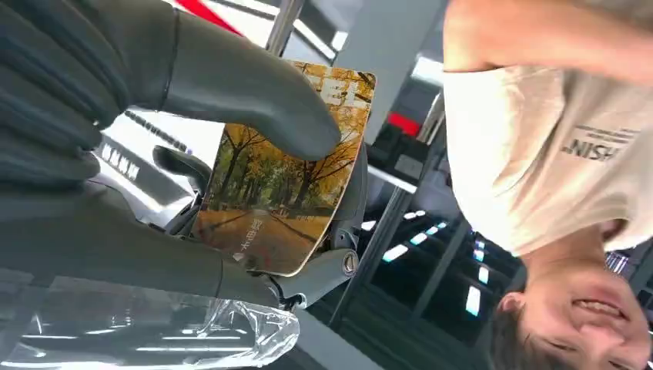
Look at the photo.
### Estimate the camera's range to the point at x=590, y=109.
approx. 414 millimetres

### Give me the range from the camera to the point at x=604, y=166.
approx. 439 millimetres

### Find the depth of the point at x=575, y=99.
approx. 410 millimetres

